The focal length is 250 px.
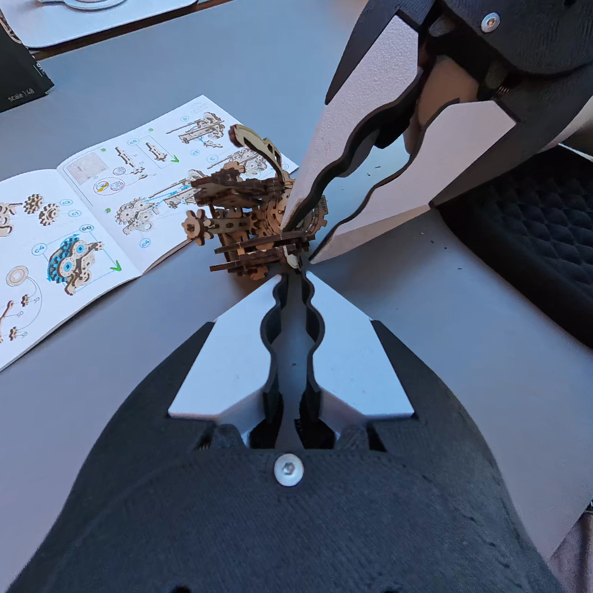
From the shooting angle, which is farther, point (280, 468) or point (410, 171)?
point (410, 171)

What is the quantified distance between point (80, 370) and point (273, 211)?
15.0 centimetres

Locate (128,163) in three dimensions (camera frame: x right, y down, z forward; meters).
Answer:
(-0.145, -0.115, 0.215)

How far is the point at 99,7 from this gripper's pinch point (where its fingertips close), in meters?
0.46

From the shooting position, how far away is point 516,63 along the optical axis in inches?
3.63

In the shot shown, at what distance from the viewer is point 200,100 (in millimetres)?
252

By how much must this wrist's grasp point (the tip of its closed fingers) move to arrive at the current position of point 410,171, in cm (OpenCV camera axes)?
(5.2, -4.2, -4.0)

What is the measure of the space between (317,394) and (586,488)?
16.9 centimetres

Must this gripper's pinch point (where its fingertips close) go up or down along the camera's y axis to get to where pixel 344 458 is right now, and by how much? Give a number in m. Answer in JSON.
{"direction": "down", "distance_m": 0.048}

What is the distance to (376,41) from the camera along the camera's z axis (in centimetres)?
10.8

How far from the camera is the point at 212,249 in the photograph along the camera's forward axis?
185 mm

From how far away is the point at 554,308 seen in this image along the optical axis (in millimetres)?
160

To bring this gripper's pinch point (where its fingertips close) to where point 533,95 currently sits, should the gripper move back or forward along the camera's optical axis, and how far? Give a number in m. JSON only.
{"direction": "back", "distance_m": 0.058}

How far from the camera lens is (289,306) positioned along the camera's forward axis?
0.550 feet

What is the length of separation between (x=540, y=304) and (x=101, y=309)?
292mm

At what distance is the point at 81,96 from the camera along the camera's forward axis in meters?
0.25

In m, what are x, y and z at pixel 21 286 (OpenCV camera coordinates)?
(-0.185, -0.007, 0.167)

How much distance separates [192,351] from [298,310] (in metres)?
0.09

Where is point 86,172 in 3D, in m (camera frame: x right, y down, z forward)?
(-0.177, -0.105, 0.210)

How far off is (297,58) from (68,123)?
24.7 centimetres

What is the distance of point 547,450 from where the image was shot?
0.14 metres

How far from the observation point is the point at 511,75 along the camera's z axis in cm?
10.0

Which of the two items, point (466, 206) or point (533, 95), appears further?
point (466, 206)

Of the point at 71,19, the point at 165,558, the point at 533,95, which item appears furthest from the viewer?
the point at 71,19

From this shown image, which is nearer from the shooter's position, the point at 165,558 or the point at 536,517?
the point at 165,558

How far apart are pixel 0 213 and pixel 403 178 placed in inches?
11.11

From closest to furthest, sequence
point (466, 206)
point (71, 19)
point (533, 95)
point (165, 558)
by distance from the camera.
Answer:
point (165, 558), point (533, 95), point (466, 206), point (71, 19)
